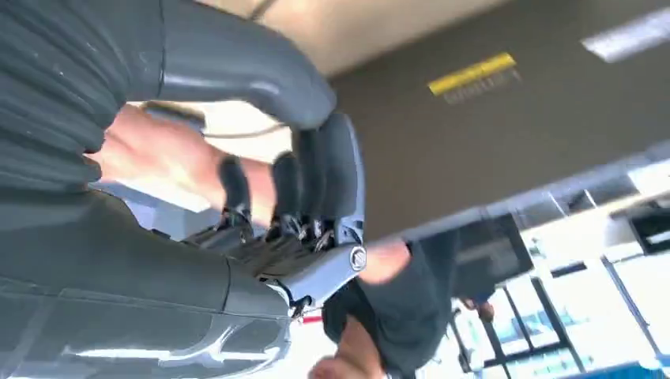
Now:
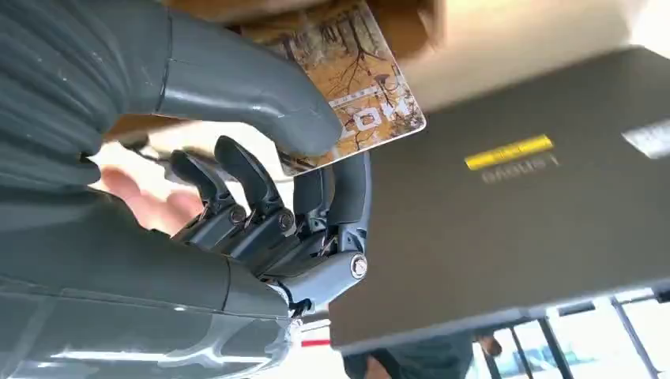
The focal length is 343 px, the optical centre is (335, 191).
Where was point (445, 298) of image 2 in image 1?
[407, 209]
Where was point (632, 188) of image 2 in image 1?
[590, 89]
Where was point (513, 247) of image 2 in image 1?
[474, 155]
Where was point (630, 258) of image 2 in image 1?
[585, 150]
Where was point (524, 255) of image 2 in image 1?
[484, 161]
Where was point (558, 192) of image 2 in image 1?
[518, 101]
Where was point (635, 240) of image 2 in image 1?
[591, 133]
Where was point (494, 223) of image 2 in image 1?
[456, 137]
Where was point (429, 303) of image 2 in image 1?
[392, 215]
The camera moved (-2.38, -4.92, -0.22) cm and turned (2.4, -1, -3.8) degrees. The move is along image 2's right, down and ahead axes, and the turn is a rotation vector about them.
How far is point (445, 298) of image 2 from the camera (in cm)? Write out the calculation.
Same point in image 1: (407, 209)
Lens distortion: small
With the camera's turn undone = (407, 209) rotated by (-2.4, 1, 3.8) degrees = (412, 229)
Parallax in y = 229 - 298 = -69 px
Pixels from centre = 229 - 191 = 38 px
Depth = (focal length × move down - pixels from centre × move ahead) / parallax = (343 × (-4.92) - 38 × (-0.22)) / (-69) = (-1687.56 - (-8.36)) / (-69) = -1679.2 / (-69) = 24.3 cm
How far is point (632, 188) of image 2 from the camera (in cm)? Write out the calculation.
Same point in image 1: (590, 89)
Lens distortion: small
With the camera's turn undone = (590, 89) rotated by (-2.4, 1, 3.8) degrees = (602, 120)
Parallax in y = 120 - 188 = -68 px
Pixels from centre = 120 - 191 = -71 px
Depth = (focal length × move down - pixels from centre × move ahead) / parallax = (343 × (-4.92) - (-71) × (-0.22)) / (-68) = (-1687.56 - 15.62) / (-68) = -1703.18 / (-68) = 25.0 cm
